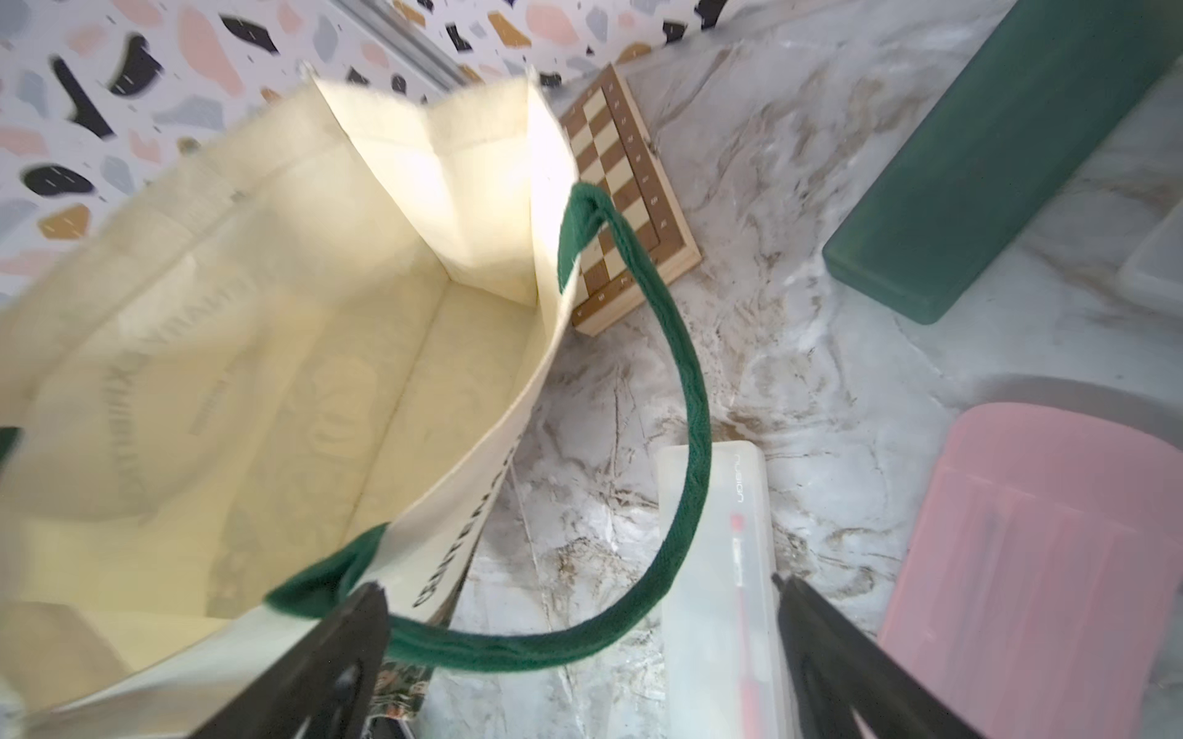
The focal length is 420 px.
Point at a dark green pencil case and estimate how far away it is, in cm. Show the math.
Position in the image: (993, 161)
Endpoints: (950, 86), (1061, 187)
Size in pixels = √((1061 − 950)² + (187 − 86)²) = 150 px
Real size ≈ 7.5 cm
Depth = focal length × real size / size in pixels = 420 × 7.5 / 150 = 21.0 cm
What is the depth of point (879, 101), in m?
0.275
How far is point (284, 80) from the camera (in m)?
0.487
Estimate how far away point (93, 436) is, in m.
0.193
